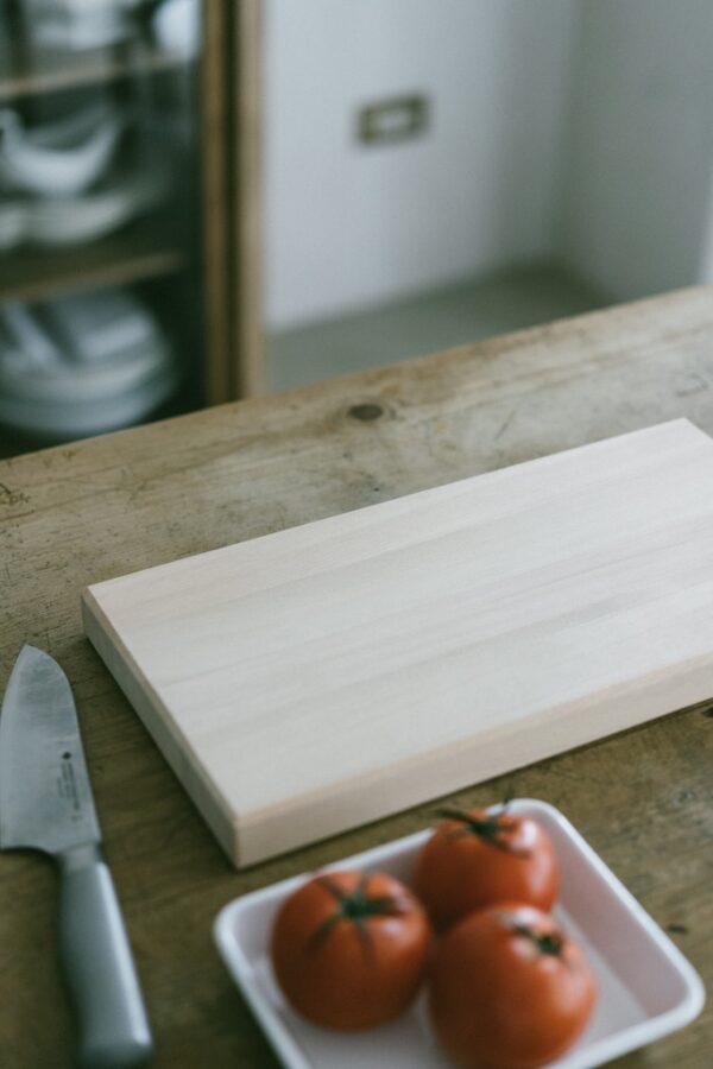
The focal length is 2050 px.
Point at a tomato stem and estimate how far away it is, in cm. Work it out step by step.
Position in the image: (354, 910)
Endpoints: (309, 937), (396, 897)
Size in pixels = √((396 − 309)² + (937 − 897)²) = 96 px
Real size ≈ 4.4 cm
Depth = focal length × real size / size in pixels = 2050 × 4.4 / 96 = 94.0 cm
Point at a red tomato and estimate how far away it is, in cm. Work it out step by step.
Position in the image: (351, 948)
Endpoints: (292, 1004), (410, 893)
Size in pixels = √((410 − 292)² + (1004 − 893)²) = 162 px
Real size ≈ 7.4 cm
Depth = focal length × real size / size in pixels = 2050 × 7.4 / 162 = 93.6 cm
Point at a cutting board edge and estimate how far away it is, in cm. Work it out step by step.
Position in the image: (407, 497)
Endpoints: (88, 587), (692, 421)
Size in pixels = √((692 − 88)² + (587 − 421)²) = 626 px
Real size ≈ 38.1 cm
Depth = focal length × real size / size in pixels = 2050 × 38.1 / 626 = 124.8 cm
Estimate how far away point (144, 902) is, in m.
1.047
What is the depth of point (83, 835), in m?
1.052
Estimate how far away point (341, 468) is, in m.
1.324
